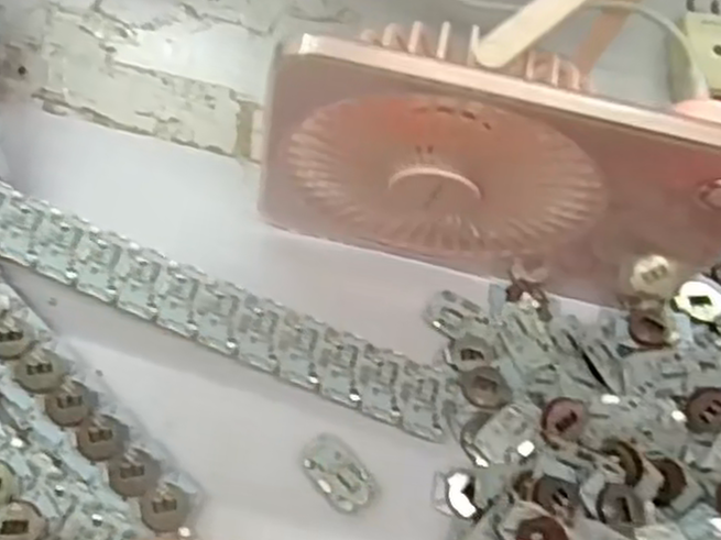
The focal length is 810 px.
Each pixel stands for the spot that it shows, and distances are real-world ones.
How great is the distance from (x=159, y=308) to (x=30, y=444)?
72mm

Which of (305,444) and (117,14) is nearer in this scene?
(305,444)

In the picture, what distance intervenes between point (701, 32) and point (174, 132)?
10.62 inches

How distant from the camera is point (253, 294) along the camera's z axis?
1.139ft

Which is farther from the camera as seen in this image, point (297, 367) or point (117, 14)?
point (117, 14)

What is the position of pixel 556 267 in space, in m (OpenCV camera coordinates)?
(0.087, -0.002, 0.377)

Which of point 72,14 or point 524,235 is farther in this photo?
point 72,14

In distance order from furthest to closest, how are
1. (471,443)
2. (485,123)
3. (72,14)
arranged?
(72,14), (471,443), (485,123)

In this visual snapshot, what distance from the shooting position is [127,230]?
0.343 m

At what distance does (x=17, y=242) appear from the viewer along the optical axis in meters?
0.325

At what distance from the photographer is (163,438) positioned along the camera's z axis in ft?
1.071

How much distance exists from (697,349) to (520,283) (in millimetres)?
75

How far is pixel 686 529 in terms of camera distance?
1.052ft

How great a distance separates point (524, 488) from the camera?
0.326 m

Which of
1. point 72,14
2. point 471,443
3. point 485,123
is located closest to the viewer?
point 485,123

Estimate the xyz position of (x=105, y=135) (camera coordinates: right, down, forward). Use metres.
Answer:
(-0.120, -0.063, 0.365)

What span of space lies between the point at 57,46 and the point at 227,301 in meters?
0.161

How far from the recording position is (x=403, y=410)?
0.342 m

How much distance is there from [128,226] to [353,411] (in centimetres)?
12.4

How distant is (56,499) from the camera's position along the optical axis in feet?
0.991

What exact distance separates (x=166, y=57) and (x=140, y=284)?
12.6cm

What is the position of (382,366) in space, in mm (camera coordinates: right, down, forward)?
(8, 40, 347)

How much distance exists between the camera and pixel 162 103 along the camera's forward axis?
381 millimetres
